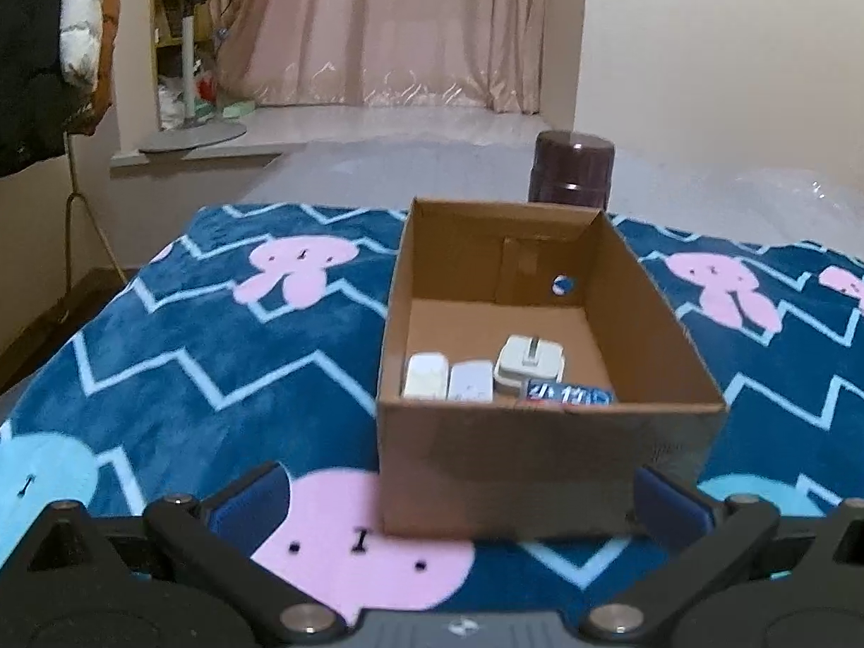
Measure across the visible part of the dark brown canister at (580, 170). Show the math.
Actual size ≈ 10.7 cm
Edges: (532, 164), (611, 174)
Size in pixels = √((611 - 532)² + (174 - 164)²) = 80 px
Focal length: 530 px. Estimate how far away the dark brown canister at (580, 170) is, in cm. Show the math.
Depth = focal length · actual size / size in pixels = 530 · 10.7 / 80 = 70.9 cm
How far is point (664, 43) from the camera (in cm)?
127.6
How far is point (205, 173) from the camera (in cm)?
144.5
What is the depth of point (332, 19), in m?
1.86
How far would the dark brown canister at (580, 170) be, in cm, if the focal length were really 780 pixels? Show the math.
Depth = focal length · actual size / size in pixels = 780 · 10.7 / 80 = 104.3 cm
